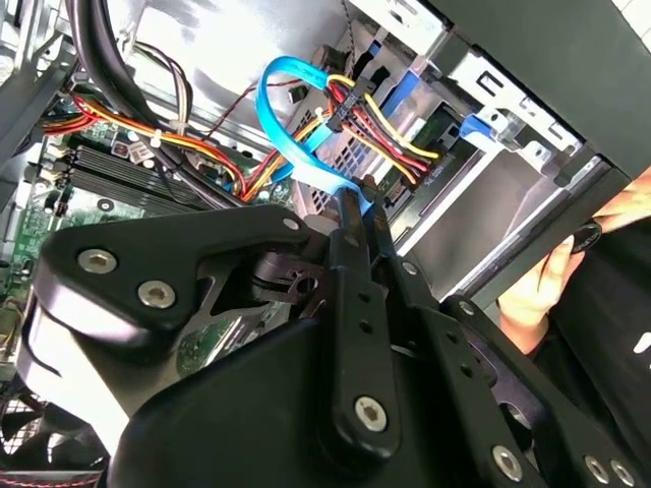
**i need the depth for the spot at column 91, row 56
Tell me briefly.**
It's roughly 154 millimeters from the lens.

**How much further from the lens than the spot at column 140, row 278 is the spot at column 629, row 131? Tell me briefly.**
Approximately 102 millimeters.

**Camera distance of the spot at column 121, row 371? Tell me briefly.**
The depth is 69 millimeters.

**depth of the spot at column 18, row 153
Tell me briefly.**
It's about 264 millimeters away.

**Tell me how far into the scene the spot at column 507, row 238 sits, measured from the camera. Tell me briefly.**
Looks like 213 millimeters.

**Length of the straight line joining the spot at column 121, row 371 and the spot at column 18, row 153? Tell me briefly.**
That's roughly 270 millimeters.

